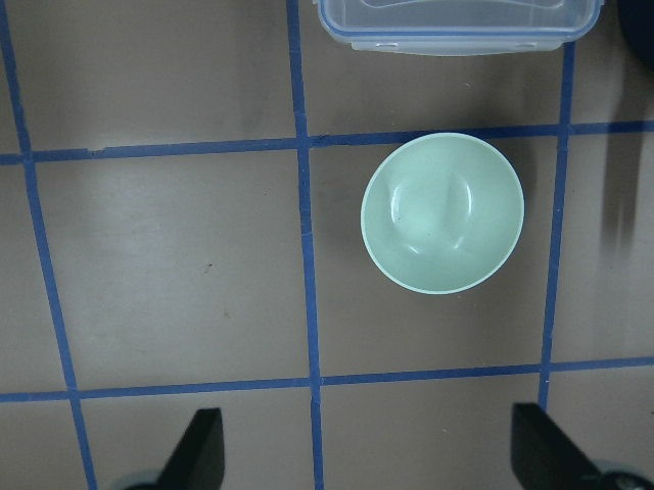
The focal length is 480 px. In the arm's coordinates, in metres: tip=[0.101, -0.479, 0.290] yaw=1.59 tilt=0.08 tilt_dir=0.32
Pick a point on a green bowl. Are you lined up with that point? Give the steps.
Green bowl: at (444, 204)
Going straight down, the gripper lands at: (334, 248)
Gap right in the image ≈ 0.102 m
Gap up in the image ≈ 0.039 m
Image right, in the arm's axes = (cos(yaw), sin(yaw)) = (cos(1.59), sin(1.59)) = (-0.019, 1.000)
Image up, in the arm's axes = (-sin(yaw), cos(yaw)) = (-1.000, -0.019)
Move = gap right · image right + gap up · image up = 0.102 · (-0.019, 1.000) + 0.039 · (-1.000, -0.019) = (-0.041, 0.101) m
Target = tip + move = (0.101, -0.479) + (-0.041, 0.101) = (0.060, -0.378) m
Length of the move = √((-0.041)² + 0.101²) = 0.109 m
Lined up (within 0.02 m)? 0.109 ≥ 0.02, so no
